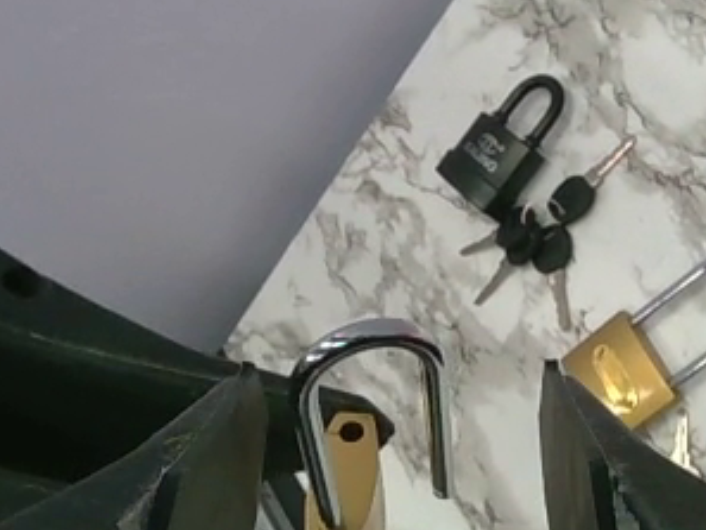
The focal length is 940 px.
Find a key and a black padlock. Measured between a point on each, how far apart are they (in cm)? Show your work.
Key: pixel (571, 198), depth ≈ 53.5 cm
Black padlock: pixel (493, 162), depth ≈ 55.6 cm
Offset across the image ≈ 4.9 cm
Depth offset = 55.6 − 53.5 = 2.1 cm
Straight-line distance = √(offset across the image² + depth offset²) = √(4.9² + 2.1²) = 5.3 cm
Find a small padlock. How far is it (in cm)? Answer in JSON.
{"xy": [614, 364], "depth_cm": 47.6}
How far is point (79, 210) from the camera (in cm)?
64.0
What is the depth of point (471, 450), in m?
0.544
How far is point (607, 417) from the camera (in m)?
0.123
